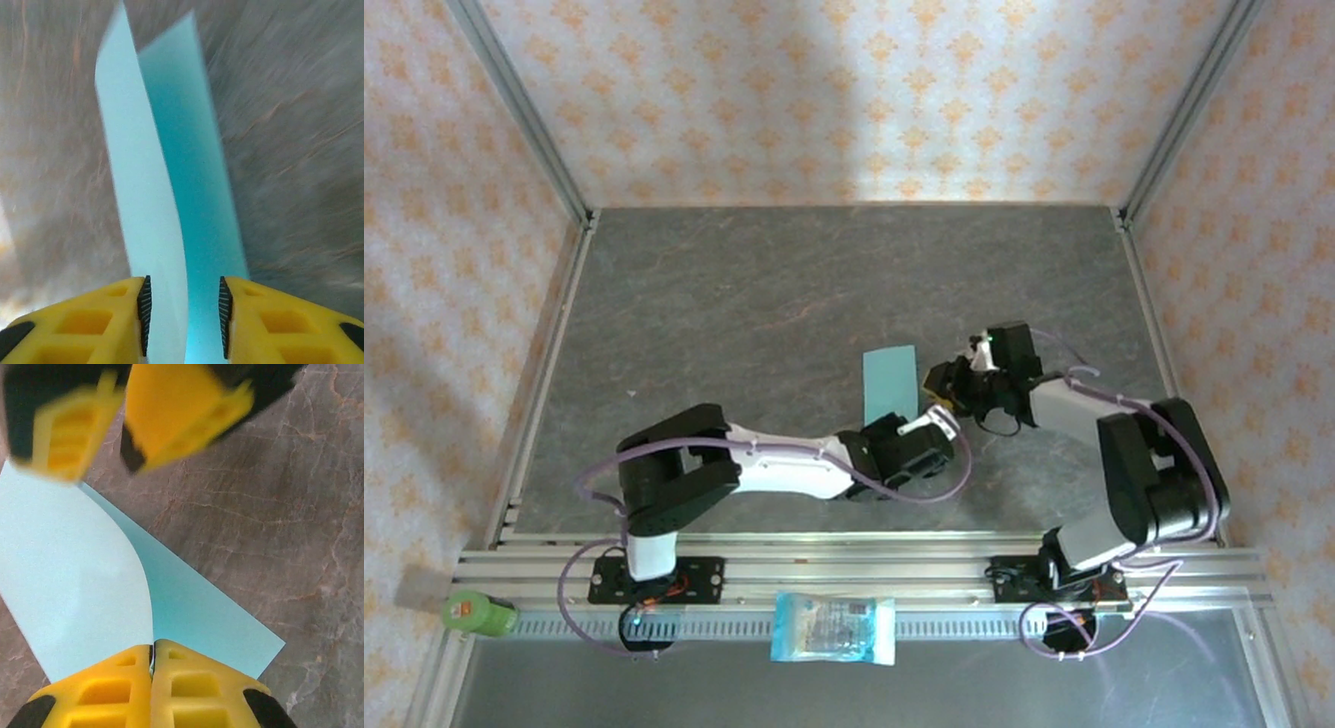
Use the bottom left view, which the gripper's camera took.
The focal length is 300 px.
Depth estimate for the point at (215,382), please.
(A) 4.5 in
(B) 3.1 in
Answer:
(B) 3.1 in
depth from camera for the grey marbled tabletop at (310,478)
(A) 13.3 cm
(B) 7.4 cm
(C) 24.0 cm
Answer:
(A) 13.3 cm
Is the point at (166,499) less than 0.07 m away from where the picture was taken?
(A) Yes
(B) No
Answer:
(B) No
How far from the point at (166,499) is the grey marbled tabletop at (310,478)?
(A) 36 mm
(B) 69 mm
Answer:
(B) 69 mm
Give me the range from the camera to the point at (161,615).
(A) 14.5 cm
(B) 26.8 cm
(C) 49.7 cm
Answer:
(A) 14.5 cm
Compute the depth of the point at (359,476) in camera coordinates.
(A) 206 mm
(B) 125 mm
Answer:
(B) 125 mm
